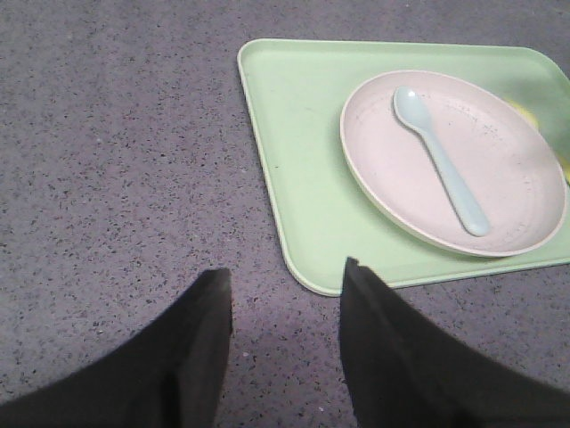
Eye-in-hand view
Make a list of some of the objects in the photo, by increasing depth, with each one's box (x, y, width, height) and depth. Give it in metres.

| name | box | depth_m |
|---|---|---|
| light blue spoon | [393, 86, 98, 150] | 0.408 |
| green tray | [238, 39, 332, 257] | 0.410 |

